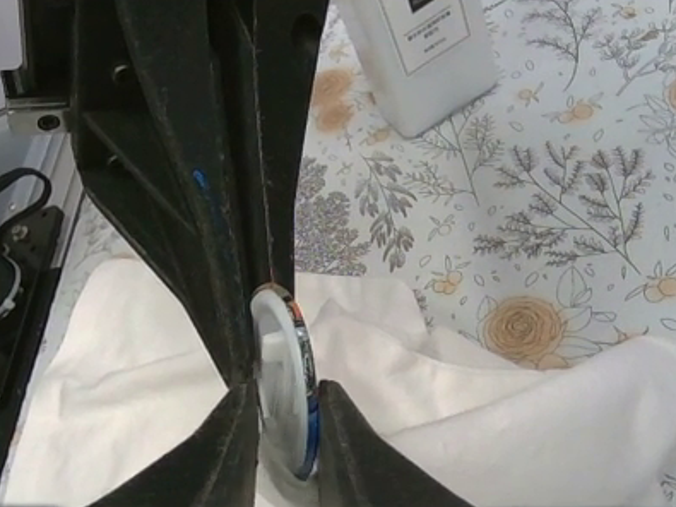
(1) From the viewpoint of this shot, is the surface at <9, 266> under 100 centimetres away? Answer yes or no.
Solution: Yes.
(2) From the viewpoint of this shot, is the surface at <298, 211> under 20 centimetres away? Answer yes or no.
Solution: No.
(3) From the viewpoint of this shot, is the surface at <305, 459> under 7 centimetres away? Answer yes or no.
Solution: No.
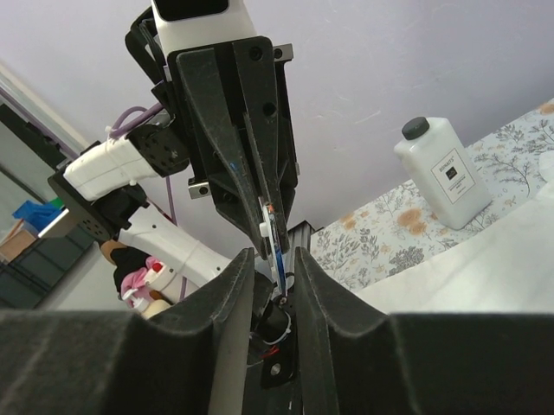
(4) From the viewpoint of this shot, is the surface at <468, 307> under 20 centimetres away? Answer yes or no.
Solution: No.
(5) From the viewpoint of this shot, is the surface at <80, 34> under 200 centimetres away? Answer yes or no.
Solution: Yes.
(6) From the viewpoint of this shot, is the surface at <268, 171> under 9 centimetres away? Answer yes or no.
Solution: No.
